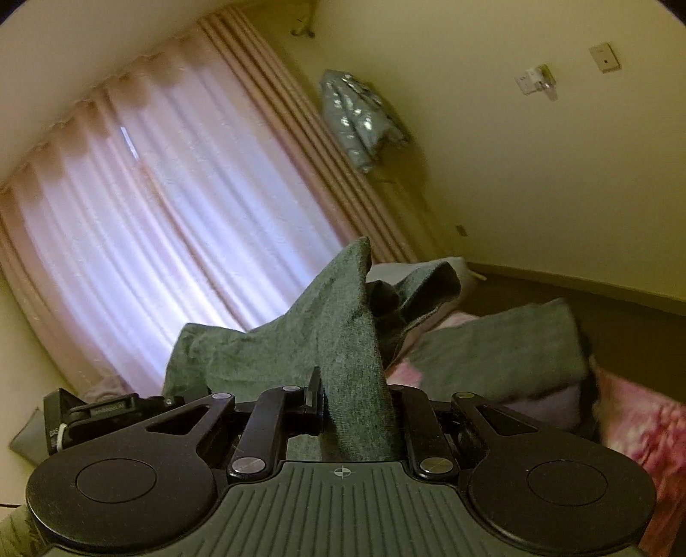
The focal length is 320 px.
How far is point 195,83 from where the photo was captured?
1.642 m

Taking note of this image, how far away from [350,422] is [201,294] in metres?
1.884

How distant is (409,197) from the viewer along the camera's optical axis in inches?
78.33

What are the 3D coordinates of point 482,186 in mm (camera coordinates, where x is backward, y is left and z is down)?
(-1606, -778, -616)

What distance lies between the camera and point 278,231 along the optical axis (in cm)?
184.7

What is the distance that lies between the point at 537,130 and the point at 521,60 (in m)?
0.323

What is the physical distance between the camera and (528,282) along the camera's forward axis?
167.8 cm

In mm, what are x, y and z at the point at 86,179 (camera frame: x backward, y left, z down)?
(-1499, 1699, -770)

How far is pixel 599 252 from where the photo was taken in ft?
3.760

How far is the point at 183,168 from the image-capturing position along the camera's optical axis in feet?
5.540

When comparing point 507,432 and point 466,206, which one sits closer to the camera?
point 507,432

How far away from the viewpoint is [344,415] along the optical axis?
0.089m

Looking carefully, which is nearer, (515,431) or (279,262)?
(515,431)

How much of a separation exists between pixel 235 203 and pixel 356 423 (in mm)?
1909

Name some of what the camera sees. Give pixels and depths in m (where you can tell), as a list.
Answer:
- hanging shiny jacket (355,115): 1.627 m
- bed (634,411)

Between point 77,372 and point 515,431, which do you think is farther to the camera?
point 77,372

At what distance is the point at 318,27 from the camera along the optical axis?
5.281 ft

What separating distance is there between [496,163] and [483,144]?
0.376ft
